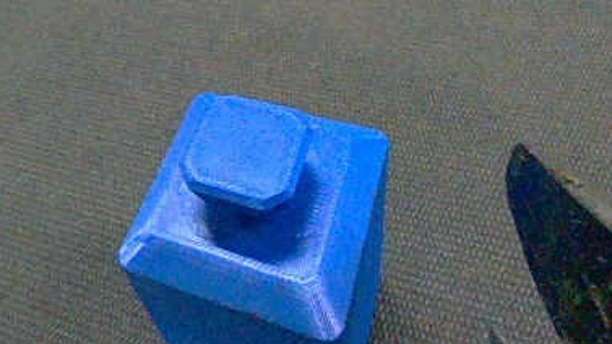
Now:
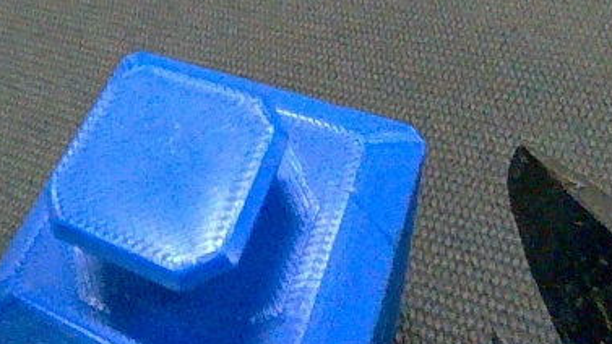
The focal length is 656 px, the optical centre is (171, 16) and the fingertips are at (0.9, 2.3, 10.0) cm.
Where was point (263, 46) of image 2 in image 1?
[267, 93]
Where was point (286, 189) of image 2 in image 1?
[309, 167]
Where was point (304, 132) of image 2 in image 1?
[317, 134]
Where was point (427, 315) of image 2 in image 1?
[399, 280]
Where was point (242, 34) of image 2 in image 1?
[250, 84]
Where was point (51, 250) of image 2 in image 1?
[176, 205]
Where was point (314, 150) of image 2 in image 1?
[323, 145]
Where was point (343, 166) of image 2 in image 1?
[341, 154]
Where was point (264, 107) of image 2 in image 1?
[298, 117]
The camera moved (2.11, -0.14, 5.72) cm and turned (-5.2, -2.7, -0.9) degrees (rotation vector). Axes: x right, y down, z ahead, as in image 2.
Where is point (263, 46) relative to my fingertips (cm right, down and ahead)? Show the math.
Same point in image 1: (267, 93)
Lens distortion: small
Corrected for the turn = (267, 93) rotated by (5.2, 2.7, 0.9) degrees = (297, 35)
Disparity in x = 297 - 263 = 34 px
Pixels from centre = 297 - 171 = 126 px
Depth = (focal length * move right - pixels from centre * move ahead) / disparity = (656 * 2.11 - 126 * 5.72) / 34 = (1384.16 - 720.72) / 34 = 663.44 / 34 = 19.5 cm
Right of the camera = (x - centre x) * depth / focal length = (263 - 171) * 19.5 / 656 = 2.7 cm
Down from the camera = (y - centre y) * depth / focal length = (46 - 16) * 19.5 / 656 = 0.9 cm
Offset = (right, down, depth) - fingertips = (2.7, 0.9, 19.5) - (0.9, 2.3, 10.0) = (1.8, -1.4, 9.5) cm
Between the fingers? no
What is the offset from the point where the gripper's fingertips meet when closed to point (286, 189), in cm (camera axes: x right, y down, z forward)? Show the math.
Same point in image 1: (309, 167)
Lens distortion: small
Corrected for the turn = (309, 167) rotated by (5.2, 2.7, 0.9) degrees = (337, 109)
Disparity in y = 109 - 189 = -80 px
Pixels from centre = 109 - 16 = 93 px
Depth = (focal length * move down - pixels from centre * move ahead) / disparity = (656 * (-0.14) - 93 * 5.72) / (-80) = (-91.84 - 531.96) / (-80) = -623.8 / (-80) = 7.8 cm
Right of the camera = (x - centre x) * depth / focal length = (286 - 171) * 7.8 / 656 = 1.4 cm
Down from the camera = (y - centre y) * depth / focal length = (189 - 16) * 7.8 / 656 = 2.1 cm
Offset = (right, down, depth) - fingertips = (1.4, 2.1, 7.8) - (0.9, 2.3, 10.0) = (0.5, -0.2, -2.2) cm
Between the fingers? maybe
